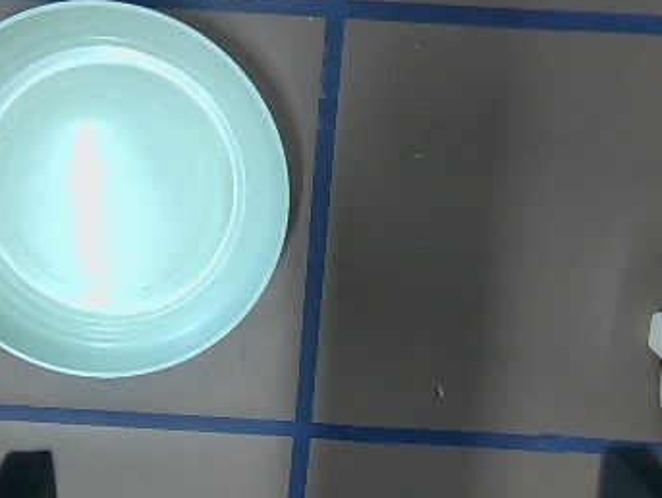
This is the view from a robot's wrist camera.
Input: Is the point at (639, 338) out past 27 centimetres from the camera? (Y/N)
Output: Y
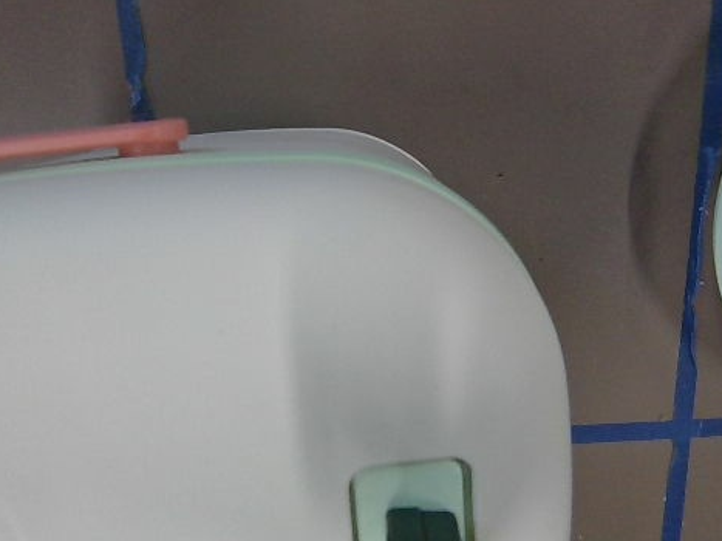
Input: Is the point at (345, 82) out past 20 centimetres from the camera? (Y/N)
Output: Y
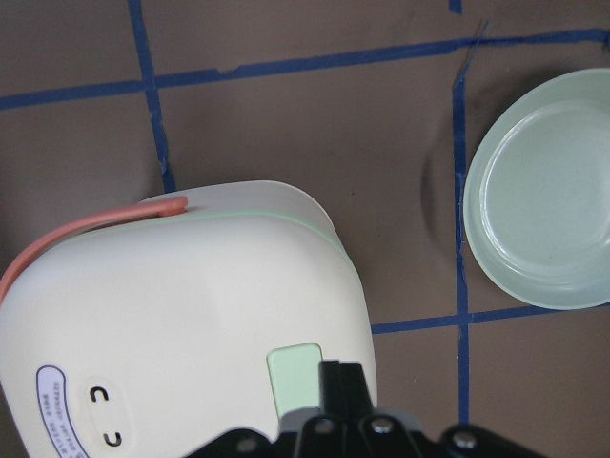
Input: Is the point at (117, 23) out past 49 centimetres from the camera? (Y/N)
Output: N
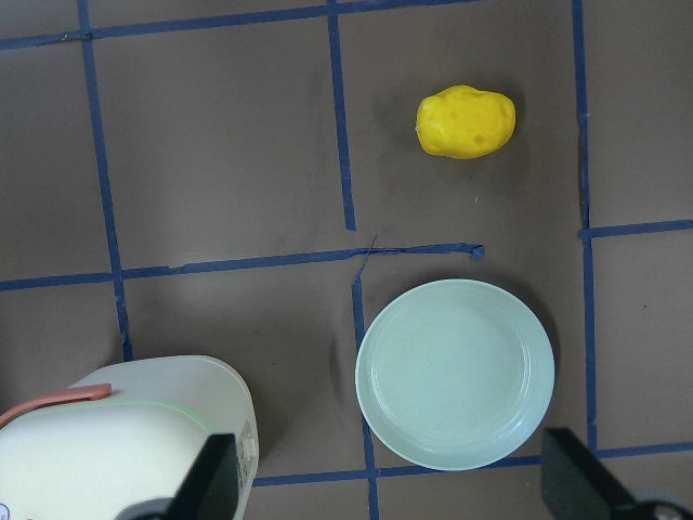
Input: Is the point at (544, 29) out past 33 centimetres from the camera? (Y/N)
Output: Y
